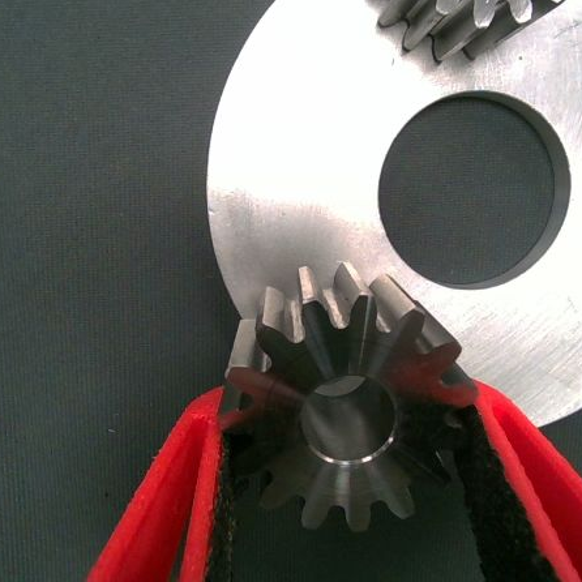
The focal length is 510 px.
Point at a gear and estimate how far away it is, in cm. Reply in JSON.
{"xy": [381, 380], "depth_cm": 8.0}
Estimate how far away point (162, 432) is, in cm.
14.1
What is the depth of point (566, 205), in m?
0.13
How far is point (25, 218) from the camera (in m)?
0.13
